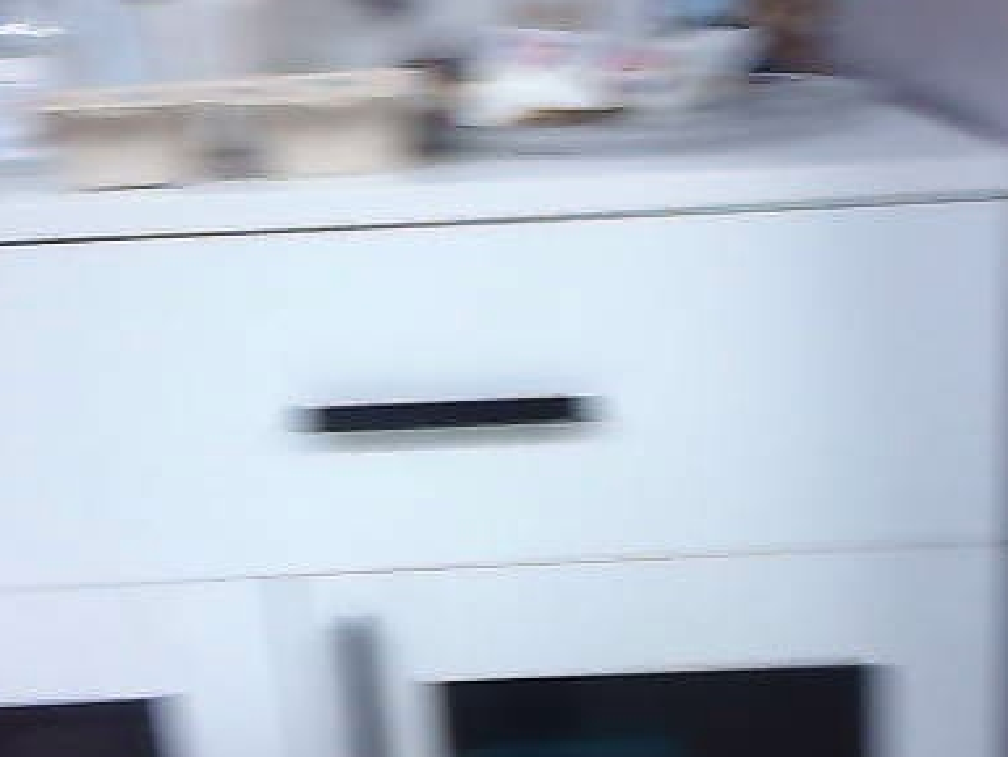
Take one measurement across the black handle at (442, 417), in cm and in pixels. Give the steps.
Physical size ≈ 15.9 cm
Endpoints: (297, 424), (597, 410)
Size in the image = √((597 - 297)² + (424 - 410)²) = 300 px
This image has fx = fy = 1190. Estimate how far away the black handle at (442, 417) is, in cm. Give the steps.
Distance from the camera = focal length × physical size / size in the image = 1190 × 15.9 / 300 = 63.1 cm
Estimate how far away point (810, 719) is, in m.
0.693
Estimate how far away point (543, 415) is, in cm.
61.9
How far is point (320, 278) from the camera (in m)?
0.606
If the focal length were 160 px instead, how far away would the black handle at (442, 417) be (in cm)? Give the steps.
Distance from the camera = focal length × physical size / size in the image = 160 × 15.9 / 300 = 8.5 cm
